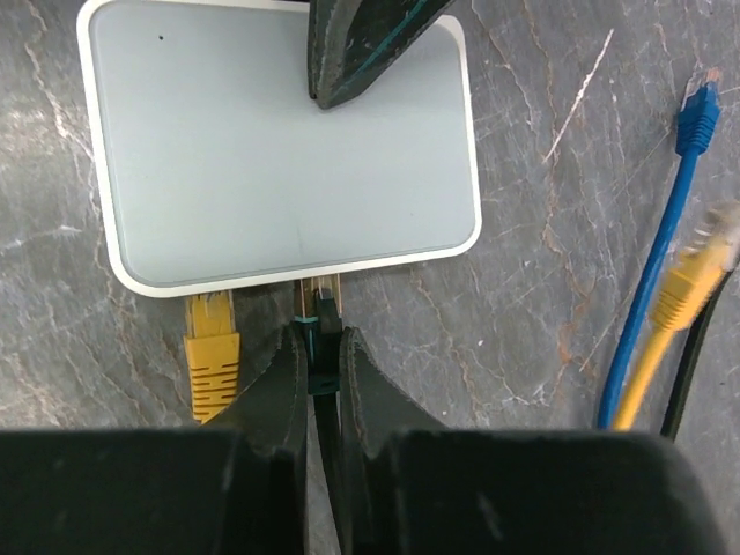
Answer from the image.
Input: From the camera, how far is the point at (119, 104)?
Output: 107 mm
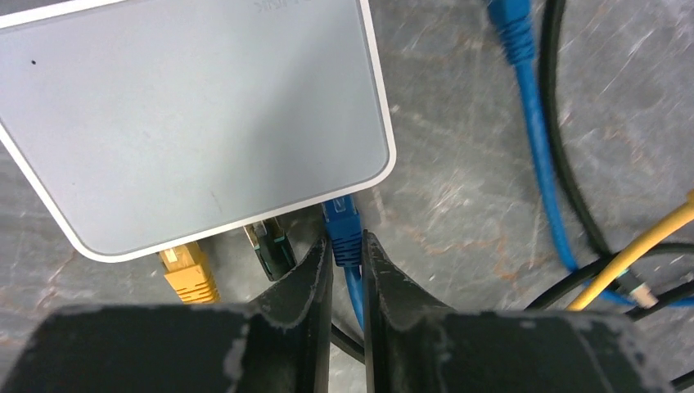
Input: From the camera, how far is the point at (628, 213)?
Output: 185 mm
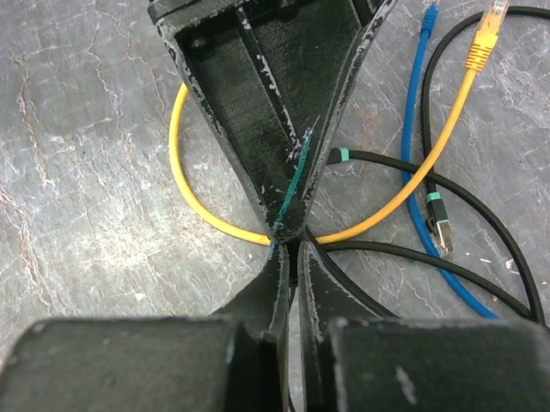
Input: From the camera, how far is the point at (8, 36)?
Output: 294 mm
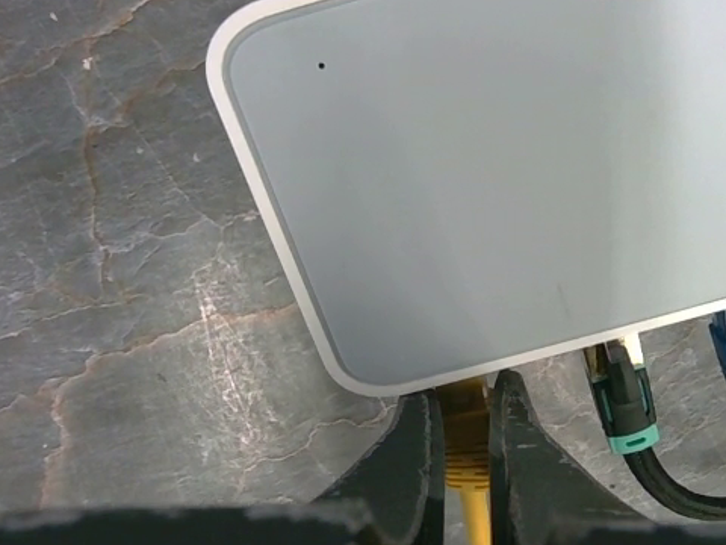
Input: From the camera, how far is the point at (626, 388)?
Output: 128 mm
